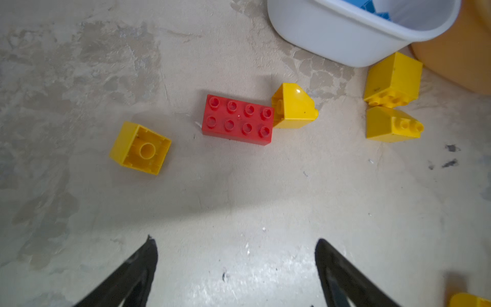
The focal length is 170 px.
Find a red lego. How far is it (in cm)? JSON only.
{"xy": [234, 119], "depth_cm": 15.5}
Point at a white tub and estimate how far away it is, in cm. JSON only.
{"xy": [328, 27], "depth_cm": 14.9}
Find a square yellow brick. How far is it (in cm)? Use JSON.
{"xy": [394, 76], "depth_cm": 16.7}
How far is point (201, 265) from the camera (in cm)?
15.4
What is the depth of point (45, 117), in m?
0.15
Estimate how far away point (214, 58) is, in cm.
18.0
